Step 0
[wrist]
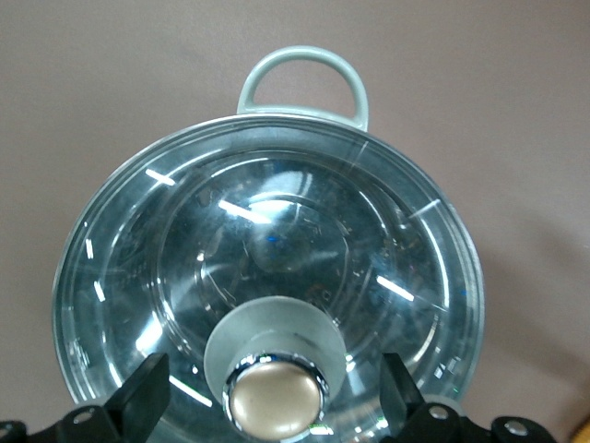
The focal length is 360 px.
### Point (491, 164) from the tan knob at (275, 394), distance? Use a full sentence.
The distance separating point (491, 164) and the tan knob at (275, 394) is roughly 28.8 cm.

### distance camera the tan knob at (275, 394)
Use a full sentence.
The photo places the tan knob at (275, 394) at a depth of 14.6 cm.

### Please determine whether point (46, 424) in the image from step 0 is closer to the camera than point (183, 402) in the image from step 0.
no

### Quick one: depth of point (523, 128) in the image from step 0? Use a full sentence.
The camera sees point (523, 128) in the image from step 0 at a depth of 32.0 cm.

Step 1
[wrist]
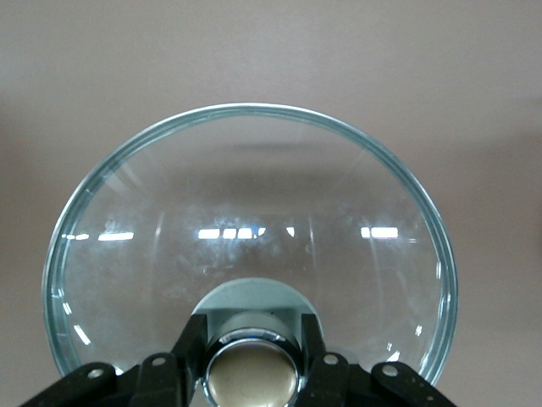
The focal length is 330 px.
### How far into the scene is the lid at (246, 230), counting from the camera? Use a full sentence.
Measured from the camera, the lid at (246, 230) is 31.7 cm away.

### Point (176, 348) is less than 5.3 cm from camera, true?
no

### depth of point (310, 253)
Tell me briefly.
Looking through the camera, point (310, 253) is about 33.6 cm away.

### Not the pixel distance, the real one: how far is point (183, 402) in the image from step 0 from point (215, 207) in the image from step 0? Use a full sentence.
The vector from point (183, 402) in the image from step 0 to point (215, 207) in the image from step 0 has a length of 12.6 cm.

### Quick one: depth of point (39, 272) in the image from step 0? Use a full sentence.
The camera sees point (39, 272) in the image from step 0 at a depth of 32.8 cm.

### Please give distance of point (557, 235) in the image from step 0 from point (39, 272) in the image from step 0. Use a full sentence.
Measured in 3D, the distance from point (557, 235) in the image from step 0 to point (39, 272) in the image from step 0 is 49.4 cm.

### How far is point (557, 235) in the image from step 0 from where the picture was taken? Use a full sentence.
The camera sees point (557, 235) in the image from step 0 at a depth of 34.5 cm.

